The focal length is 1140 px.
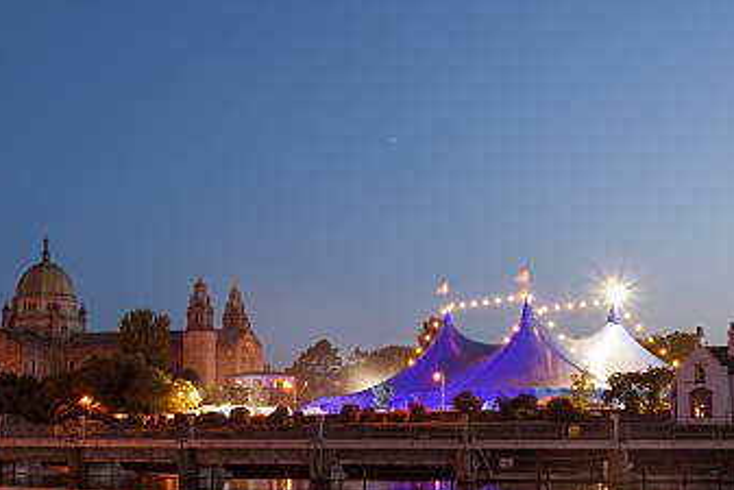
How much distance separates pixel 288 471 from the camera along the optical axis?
6192cm

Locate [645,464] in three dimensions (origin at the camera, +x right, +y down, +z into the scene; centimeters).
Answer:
(1285, 1017, 5284)

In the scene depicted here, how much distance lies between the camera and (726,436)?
158 feet

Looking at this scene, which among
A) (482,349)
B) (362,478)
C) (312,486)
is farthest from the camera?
(482,349)

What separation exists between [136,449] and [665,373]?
100 ft

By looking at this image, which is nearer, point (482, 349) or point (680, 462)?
point (680, 462)

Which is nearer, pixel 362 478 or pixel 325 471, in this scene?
pixel 325 471

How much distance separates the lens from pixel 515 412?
59011 millimetres

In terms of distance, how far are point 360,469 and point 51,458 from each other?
16.8m

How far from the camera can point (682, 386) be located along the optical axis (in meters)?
58.0

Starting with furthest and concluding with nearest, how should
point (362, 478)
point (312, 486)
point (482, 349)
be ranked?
point (482, 349) > point (362, 478) > point (312, 486)

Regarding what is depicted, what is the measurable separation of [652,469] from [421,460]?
12.0m

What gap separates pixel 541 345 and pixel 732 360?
12.9 metres

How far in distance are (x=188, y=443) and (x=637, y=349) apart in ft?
104

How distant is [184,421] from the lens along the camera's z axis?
5586 cm

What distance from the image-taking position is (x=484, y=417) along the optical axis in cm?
5961

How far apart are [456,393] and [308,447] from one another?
17284 mm

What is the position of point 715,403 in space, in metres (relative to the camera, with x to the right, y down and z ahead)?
(17.19, 7.88, 56.77)

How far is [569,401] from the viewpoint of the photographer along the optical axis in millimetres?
59557

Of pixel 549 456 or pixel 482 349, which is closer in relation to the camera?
pixel 549 456

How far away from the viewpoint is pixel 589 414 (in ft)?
192

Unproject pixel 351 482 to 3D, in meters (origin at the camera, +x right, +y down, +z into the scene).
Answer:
(-0.78, 12.05, 57.57)

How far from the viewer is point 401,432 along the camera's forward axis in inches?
2038
